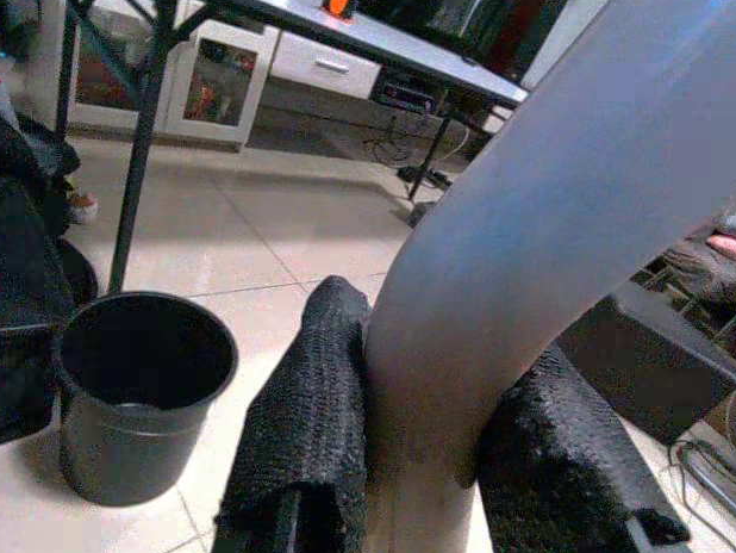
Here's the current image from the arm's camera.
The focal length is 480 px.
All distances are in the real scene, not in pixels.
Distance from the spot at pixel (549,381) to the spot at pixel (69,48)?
About 1.429 meters
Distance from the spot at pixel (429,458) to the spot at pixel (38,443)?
About 0.899 meters
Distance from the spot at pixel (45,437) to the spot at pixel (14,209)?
About 0.397 meters
